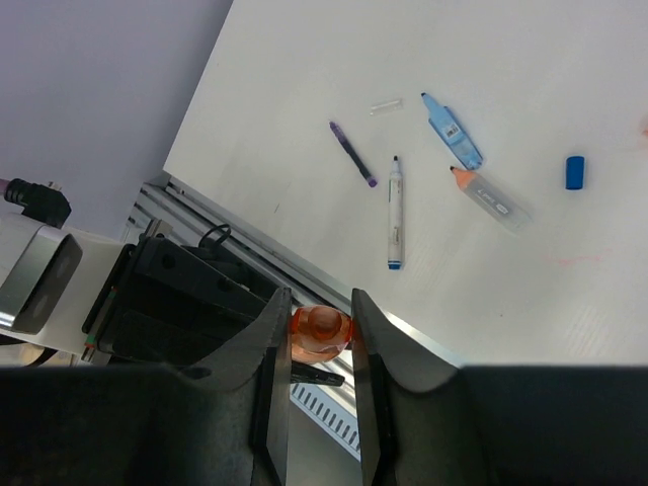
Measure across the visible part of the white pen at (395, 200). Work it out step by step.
Actual size: about 13.8 cm
Opposite edges: (394, 269), (396, 156)
Size in the image = sqrt((396 - 394)^2 + (269 - 156)^2) = 113 px
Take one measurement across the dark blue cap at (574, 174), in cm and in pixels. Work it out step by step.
Actual size: about 3.3 cm
Opposite edges: (574, 190), (575, 156)
Size in the image = sqrt((575 - 574)^2 + (190 - 156)^2) = 34 px
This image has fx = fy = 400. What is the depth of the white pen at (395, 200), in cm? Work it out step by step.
Distance = focal length * actual size / size in the image = 400 * 13.8 / 113 = 48.8 cm
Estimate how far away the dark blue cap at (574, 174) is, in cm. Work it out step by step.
Distance = focal length * actual size / size in the image = 400 * 3.3 / 34 = 38.8 cm
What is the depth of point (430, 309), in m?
0.447
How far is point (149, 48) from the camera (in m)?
0.641
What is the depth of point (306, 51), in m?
0.580
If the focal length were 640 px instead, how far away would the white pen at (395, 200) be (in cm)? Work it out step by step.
Distance = focal length * actual size / size in the image = 640 * 13.8 / 113 = 78.2 cm
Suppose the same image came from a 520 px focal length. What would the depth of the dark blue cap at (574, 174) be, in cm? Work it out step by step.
Distance = focal length * actual size / size in the image = 520 * 3.3 / 34 = 50.5 cm
